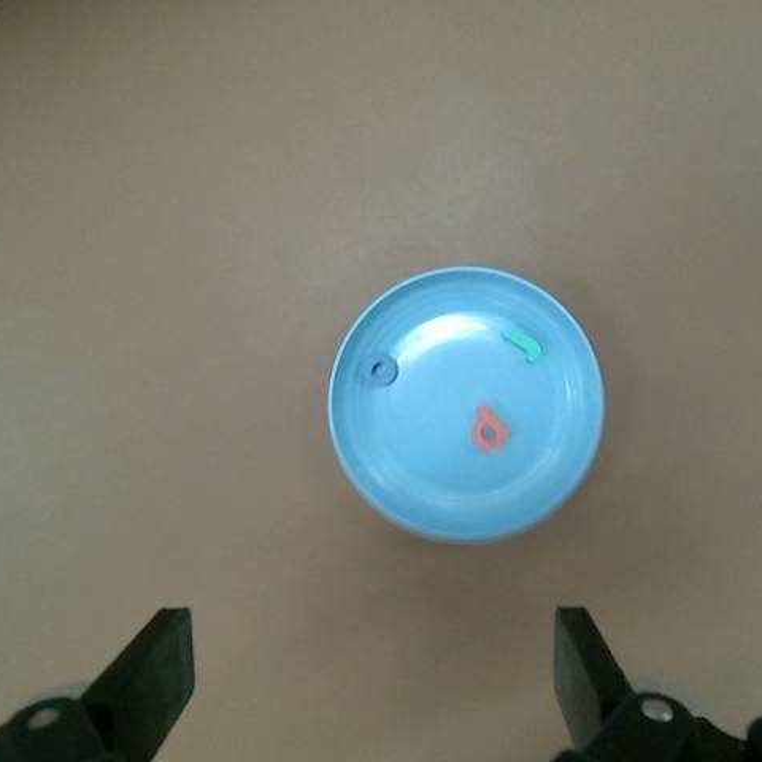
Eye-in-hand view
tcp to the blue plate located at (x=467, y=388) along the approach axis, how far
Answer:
About 303 millimetres.
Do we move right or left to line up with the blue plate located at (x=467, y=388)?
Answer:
I'm going with right.
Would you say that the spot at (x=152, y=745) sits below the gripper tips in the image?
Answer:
Yes.
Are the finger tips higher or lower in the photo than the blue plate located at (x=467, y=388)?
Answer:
In the photo, the finger tips appear lower than the blue plate located at (x=467, y=388).
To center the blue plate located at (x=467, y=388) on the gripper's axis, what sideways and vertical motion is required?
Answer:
It's 50 millimetres right and 36 millimetres up in the gripper's frame.
